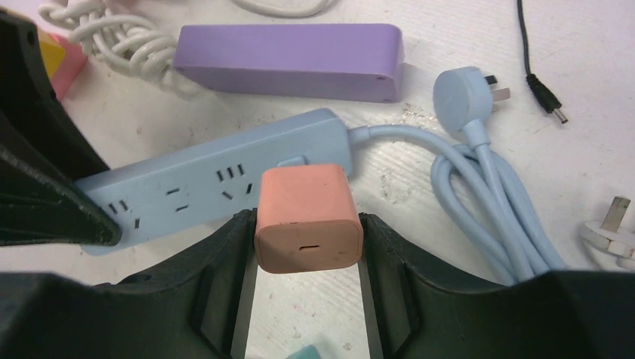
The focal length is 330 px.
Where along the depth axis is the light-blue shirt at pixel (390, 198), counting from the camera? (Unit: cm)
Not in frame.
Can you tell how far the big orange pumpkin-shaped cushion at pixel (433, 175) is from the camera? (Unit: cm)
Not found.
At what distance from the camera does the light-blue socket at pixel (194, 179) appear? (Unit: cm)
Around 19.0 centimetres.
